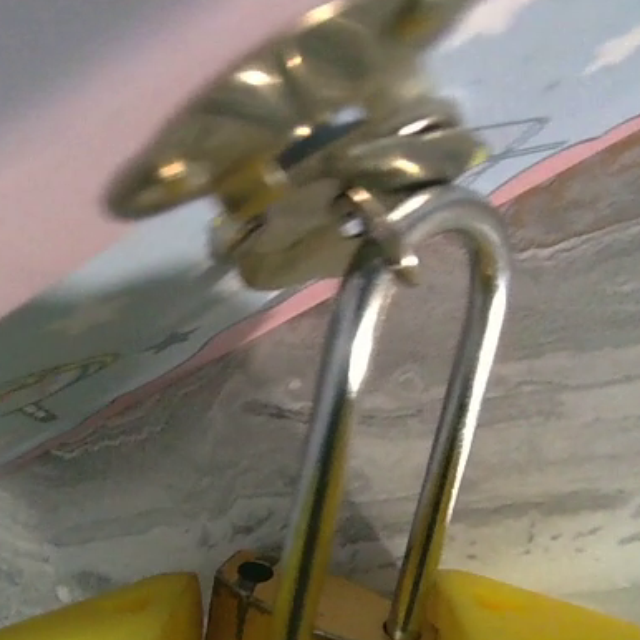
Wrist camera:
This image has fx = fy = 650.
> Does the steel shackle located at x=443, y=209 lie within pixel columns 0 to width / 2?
No
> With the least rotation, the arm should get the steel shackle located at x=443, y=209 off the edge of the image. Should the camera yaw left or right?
Left
